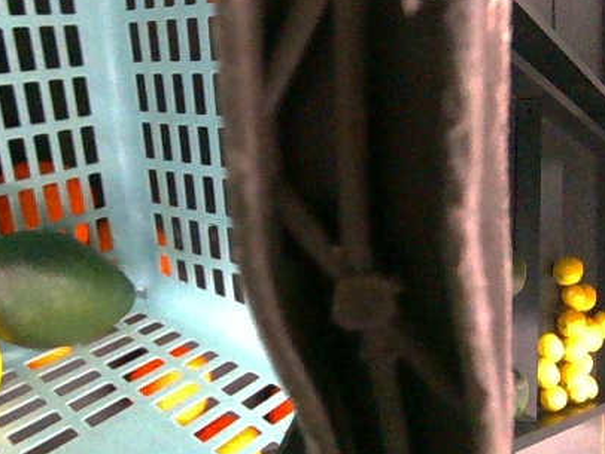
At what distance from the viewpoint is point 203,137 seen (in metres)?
0.316

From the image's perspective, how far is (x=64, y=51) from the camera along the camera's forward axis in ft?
0.993

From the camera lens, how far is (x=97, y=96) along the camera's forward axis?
1.029 ft

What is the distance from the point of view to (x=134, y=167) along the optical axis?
320mm

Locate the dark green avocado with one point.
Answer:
(52, 286)

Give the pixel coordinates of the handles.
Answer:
(364,234)
